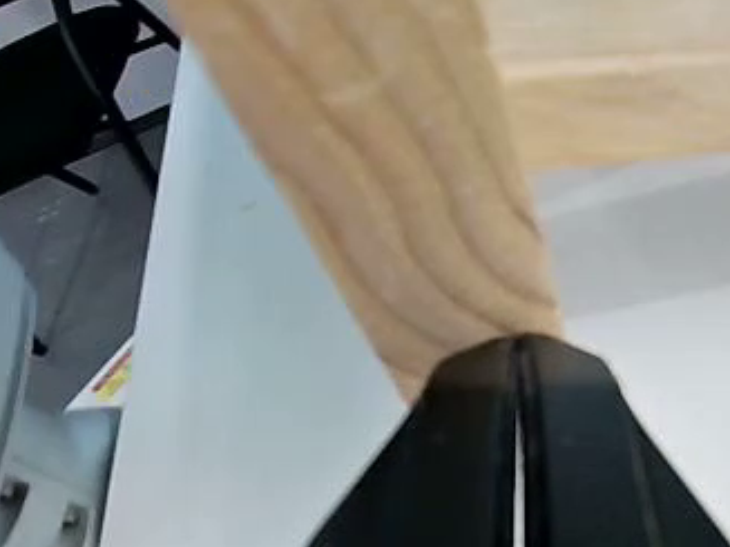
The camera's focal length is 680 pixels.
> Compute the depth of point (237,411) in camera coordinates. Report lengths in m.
0.228 m
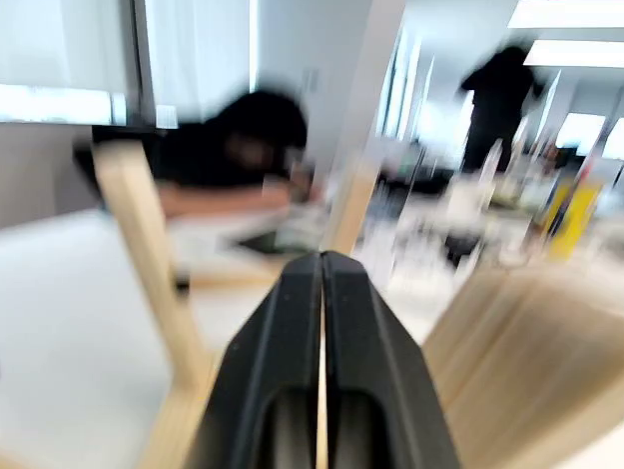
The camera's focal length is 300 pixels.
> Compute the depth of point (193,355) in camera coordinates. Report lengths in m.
0.259 m
